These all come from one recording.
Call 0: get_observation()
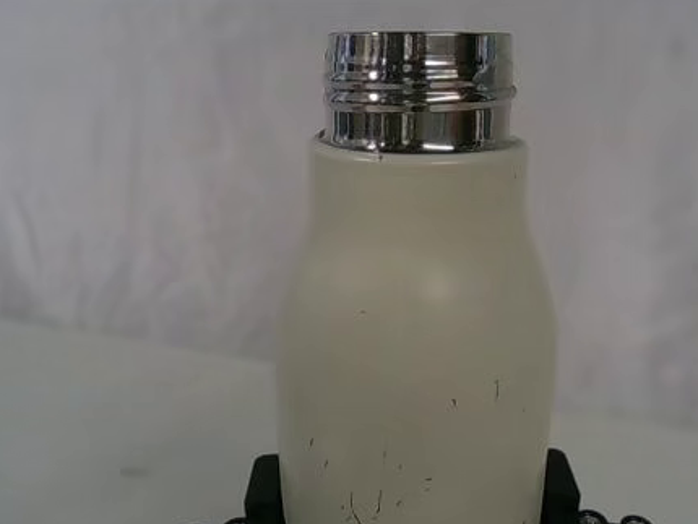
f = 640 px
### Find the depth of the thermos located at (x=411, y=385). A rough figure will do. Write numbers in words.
One hundred twenty-three millimetres

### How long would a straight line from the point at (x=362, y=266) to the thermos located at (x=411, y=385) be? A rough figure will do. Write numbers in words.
Twenty-five millimetres

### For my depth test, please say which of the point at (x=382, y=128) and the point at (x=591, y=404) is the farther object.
The point at (x=591, y=404)

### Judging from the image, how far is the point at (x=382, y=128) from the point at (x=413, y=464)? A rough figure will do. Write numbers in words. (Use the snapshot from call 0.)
Sixty-seven millimetres

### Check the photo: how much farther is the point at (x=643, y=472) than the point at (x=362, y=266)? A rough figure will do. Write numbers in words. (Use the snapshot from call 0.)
Two hundred sixty-five millimetres

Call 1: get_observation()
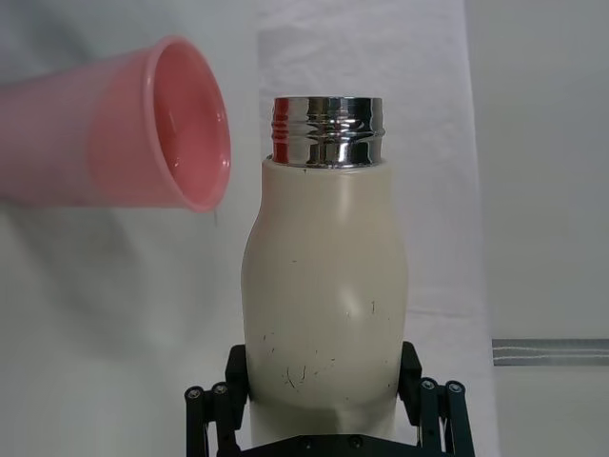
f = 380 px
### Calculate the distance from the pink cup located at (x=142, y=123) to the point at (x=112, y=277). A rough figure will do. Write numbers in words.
One hundred twenty-nine millimetres

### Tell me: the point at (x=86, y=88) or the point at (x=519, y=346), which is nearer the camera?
The point at (x=86, y=88)

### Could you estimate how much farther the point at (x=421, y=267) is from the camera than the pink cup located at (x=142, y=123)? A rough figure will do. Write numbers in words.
Four hundred twenty-one millimetres

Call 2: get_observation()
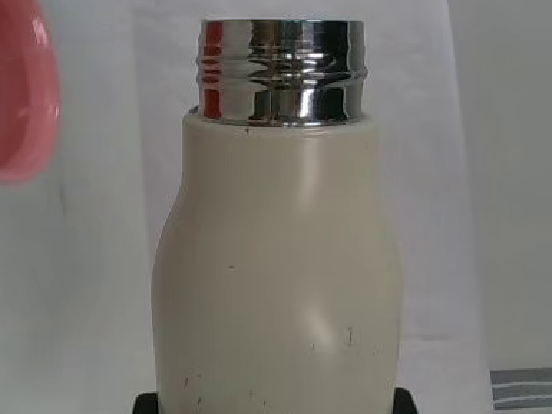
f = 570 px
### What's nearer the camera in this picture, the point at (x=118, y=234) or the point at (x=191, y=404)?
The point at (x=191, y=404)

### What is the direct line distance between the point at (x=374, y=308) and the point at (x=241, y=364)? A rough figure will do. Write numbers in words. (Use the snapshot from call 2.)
Thirty-four millimetres

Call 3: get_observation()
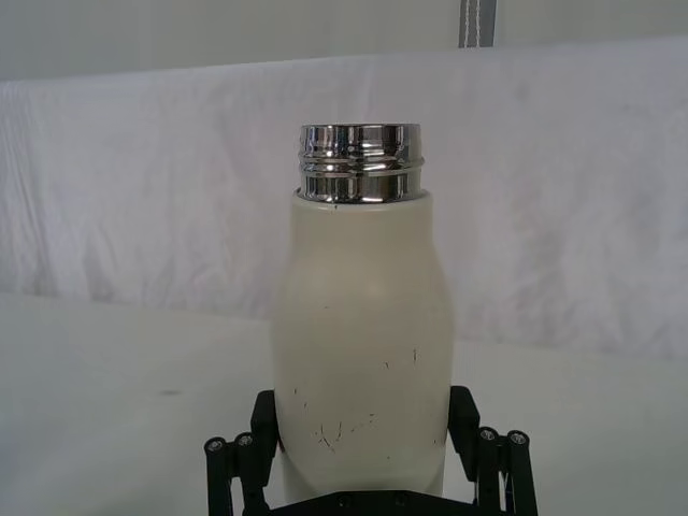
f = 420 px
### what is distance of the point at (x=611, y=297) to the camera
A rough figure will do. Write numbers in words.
Four hundred sixty-five millimetres

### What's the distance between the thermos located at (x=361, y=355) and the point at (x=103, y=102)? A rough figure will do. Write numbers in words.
Six hundred six millimetres

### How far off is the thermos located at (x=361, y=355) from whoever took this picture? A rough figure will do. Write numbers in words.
One hundred thirty-three millimetres

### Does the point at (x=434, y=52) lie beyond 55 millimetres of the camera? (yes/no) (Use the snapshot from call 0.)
Yes

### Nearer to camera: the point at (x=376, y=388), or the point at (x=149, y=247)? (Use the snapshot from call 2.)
The point at (x=376, y=388)

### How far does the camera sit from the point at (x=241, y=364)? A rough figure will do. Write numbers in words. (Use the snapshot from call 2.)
One hundred twenty-seven millimetres

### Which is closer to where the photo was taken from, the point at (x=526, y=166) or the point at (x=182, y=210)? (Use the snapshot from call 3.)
The point at (x=526, y=166)

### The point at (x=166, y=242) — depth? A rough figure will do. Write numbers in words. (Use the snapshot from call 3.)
Six hundred four millimetres

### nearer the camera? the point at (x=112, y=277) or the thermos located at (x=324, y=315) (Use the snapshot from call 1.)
The thermos located at (x=324, y=315)

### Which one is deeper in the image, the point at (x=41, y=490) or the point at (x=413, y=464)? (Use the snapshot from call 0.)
The point at (x=41, y=490)

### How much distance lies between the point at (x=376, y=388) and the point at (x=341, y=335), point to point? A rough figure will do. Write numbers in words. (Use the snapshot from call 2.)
Twenty-two millimetres

